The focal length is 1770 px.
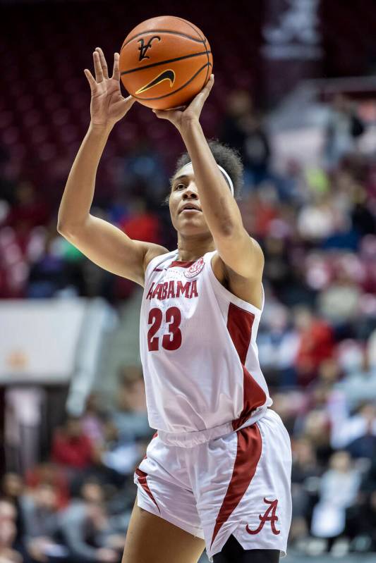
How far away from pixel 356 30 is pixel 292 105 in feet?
11.6

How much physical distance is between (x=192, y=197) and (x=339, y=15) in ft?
80.3

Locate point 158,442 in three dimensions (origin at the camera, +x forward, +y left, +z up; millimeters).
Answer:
(6614, 111, -604)

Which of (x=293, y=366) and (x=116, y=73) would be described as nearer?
(x=116, y=73)

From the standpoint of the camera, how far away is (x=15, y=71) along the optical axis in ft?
105

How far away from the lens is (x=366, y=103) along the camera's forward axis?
25619mm

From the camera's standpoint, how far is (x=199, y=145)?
233 inches

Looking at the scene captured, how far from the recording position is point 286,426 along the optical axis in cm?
1610

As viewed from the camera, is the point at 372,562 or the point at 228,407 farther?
the point at 372,562

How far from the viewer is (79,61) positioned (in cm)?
3201

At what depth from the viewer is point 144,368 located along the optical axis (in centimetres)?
664

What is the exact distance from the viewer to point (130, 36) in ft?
21.7

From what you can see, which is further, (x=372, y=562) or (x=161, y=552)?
(x=372, y=562)

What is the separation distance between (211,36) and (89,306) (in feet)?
37.6

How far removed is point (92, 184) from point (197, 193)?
19.5 inches

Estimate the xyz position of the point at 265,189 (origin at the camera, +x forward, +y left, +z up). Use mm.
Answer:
(23448, -1029, 1226)

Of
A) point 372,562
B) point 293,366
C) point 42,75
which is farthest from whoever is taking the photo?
point 42,75

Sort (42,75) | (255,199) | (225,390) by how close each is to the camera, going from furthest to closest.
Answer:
1. (42,75)
2. (255,199)
3. (225,390)

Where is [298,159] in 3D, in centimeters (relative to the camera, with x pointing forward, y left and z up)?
(2547, -159, 176)

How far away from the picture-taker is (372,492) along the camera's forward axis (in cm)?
1419

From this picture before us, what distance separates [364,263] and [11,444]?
15.1 feet

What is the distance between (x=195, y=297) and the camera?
20.8 feet

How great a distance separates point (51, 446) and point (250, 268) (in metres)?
13.9
